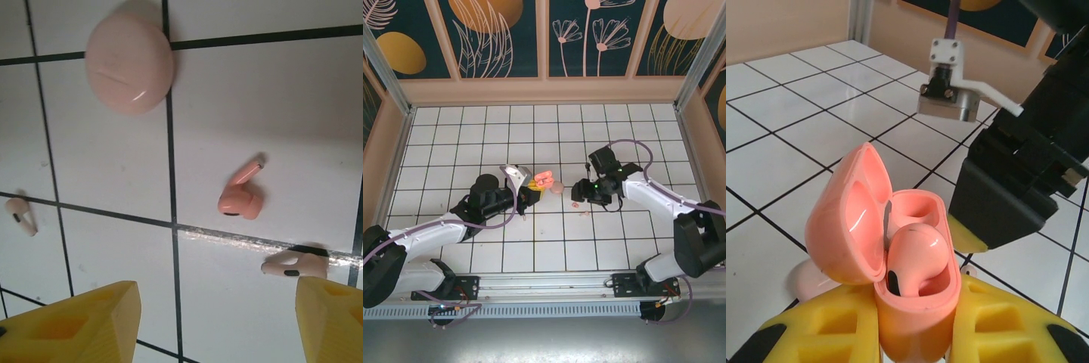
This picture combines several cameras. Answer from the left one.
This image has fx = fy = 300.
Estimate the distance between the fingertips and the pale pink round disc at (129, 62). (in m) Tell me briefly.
0.113 m in a straight line.
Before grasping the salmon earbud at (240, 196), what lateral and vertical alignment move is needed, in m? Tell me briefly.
0.013 m right and 0.001 m up.
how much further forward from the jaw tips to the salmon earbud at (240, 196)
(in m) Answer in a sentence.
That'd be 0.061 m.
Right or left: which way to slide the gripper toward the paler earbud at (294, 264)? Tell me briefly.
The paler earbud at (294, 264)? right.
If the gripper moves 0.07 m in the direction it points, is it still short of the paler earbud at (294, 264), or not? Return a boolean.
false
